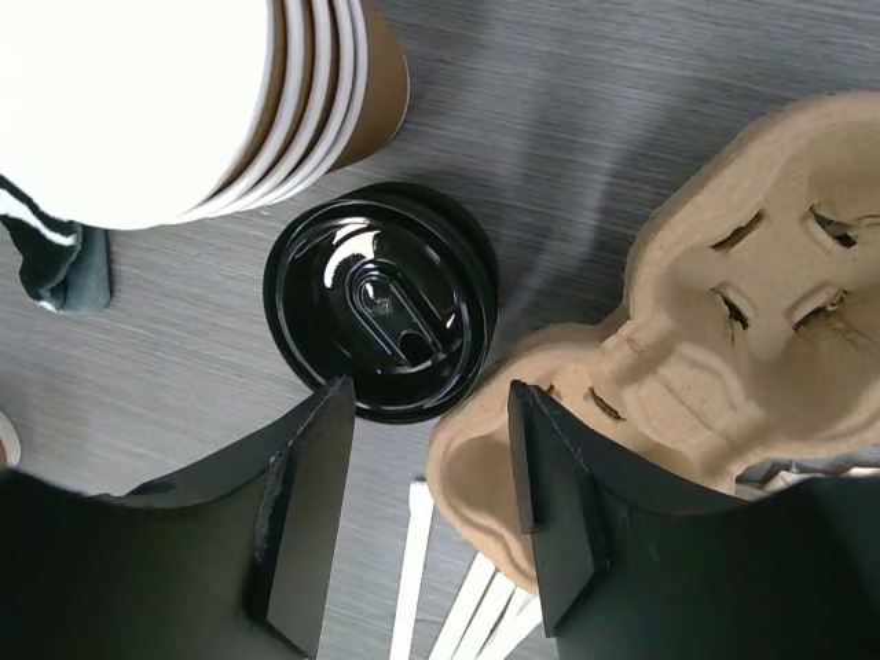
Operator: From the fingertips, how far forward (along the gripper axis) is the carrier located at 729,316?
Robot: Something like 0.059 m.
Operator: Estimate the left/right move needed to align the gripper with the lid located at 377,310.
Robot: That's 0.023 m left.
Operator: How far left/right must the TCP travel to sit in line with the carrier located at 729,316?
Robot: About 0.117 m right.
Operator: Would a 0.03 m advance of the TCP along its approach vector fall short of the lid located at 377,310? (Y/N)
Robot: Y
